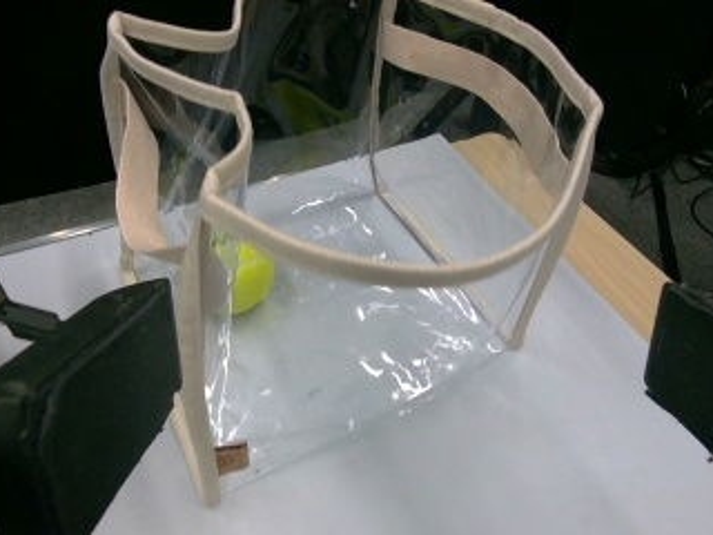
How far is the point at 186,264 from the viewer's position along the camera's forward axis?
0.184 metres

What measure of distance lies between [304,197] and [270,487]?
0.264 m

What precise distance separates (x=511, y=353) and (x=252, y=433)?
0.199 m

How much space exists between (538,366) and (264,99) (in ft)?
0.973

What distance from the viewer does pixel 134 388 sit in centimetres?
7.4

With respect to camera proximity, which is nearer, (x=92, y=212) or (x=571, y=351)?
(x=571, y=351)

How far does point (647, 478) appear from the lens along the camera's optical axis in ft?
1.030

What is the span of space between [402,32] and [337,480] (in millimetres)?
301

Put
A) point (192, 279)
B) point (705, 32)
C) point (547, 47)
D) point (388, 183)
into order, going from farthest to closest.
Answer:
1. point (705, 32)
2. point (388, 183)
3. point (547, 47)
4. point (192, 279)

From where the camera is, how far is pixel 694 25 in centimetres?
122.9

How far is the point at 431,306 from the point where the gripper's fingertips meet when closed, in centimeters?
28.8

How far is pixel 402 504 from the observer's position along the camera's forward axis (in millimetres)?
299

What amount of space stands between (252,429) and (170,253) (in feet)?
0.511

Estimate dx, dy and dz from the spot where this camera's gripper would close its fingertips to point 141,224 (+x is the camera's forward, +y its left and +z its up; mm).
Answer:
(138, 122, 29)

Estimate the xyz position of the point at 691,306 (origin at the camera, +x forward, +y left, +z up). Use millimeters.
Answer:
(78, -55, -6)

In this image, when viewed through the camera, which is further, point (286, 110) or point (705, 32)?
point (705, 32)

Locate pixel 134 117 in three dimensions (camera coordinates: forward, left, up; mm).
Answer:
(278, 126, 86)

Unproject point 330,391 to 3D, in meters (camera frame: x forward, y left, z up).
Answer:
(0.345, 0.018, -0.088)

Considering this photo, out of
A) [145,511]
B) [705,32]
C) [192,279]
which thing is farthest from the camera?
[705,32]

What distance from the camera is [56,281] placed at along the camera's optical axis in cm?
39.3

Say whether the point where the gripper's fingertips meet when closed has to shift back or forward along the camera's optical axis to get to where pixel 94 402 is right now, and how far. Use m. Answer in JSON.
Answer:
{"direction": "back", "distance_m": 0.048}

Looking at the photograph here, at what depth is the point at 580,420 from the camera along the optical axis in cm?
33.8

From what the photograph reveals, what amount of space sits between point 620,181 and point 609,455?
4.679 ft

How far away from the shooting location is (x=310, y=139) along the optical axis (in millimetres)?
434

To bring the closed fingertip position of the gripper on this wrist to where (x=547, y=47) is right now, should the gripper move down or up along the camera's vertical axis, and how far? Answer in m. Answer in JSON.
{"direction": "up", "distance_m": 0.129}

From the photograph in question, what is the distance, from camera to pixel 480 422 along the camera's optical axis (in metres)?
0.334

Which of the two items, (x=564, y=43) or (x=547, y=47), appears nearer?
(x=547, y=47)
